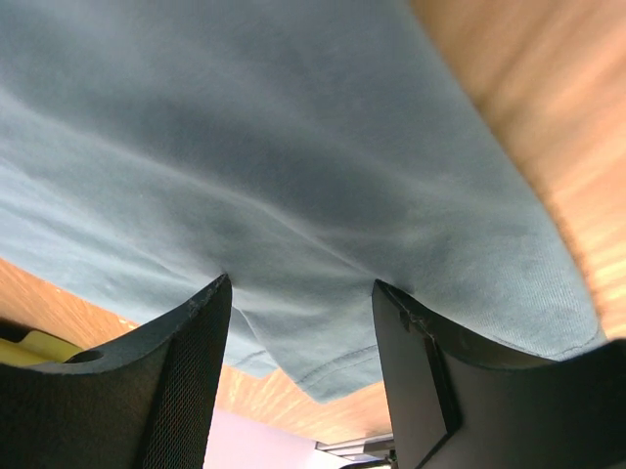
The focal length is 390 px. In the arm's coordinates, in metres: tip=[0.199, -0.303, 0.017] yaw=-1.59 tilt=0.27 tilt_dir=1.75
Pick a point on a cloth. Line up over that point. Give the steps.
Cloth: pixel (294, 147)
Going straight down, the gripper lands at: (306, 279)
Offset right in the image ≈ -0.003 m
Offset up in the image ≈ 0.065 m
Image right, in the arm's axes = (cos(yaw), sin(yaw)) = (cos(-1.59), sin(-1.59)) = (-0.019, -1.000)
Image up, in the arm's axes = (-sin(yaw), cos(yaw)) = (1.000, -0.019)
Move = offset right × image right + offset up × image up = -0.003 × (-0.019, -1.000) + 0.065 × (1.000, -0.019) = (0.065, 0.002) m
Goal = tip + move = (0.199, -0.303) + (0.065, 0.002) = (0.264, -0.301) m
Length of the move = √(0.065² + 0.002²) = 0.065 m
Lined up before the move (within 0.02 m)? 0.065 ≥ 0.02, so no
